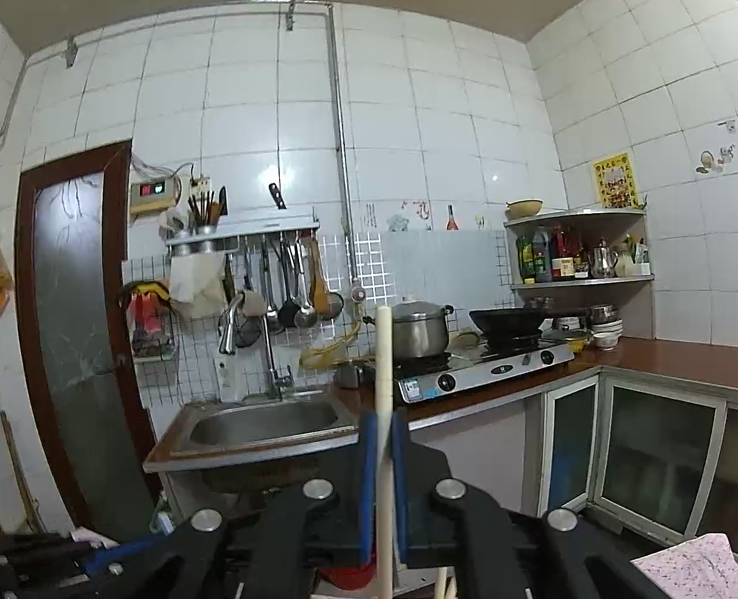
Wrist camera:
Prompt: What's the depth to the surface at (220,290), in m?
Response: 1.21

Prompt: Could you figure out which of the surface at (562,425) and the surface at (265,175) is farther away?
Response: surface at (265,175)

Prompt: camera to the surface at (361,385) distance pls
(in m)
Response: 1.32

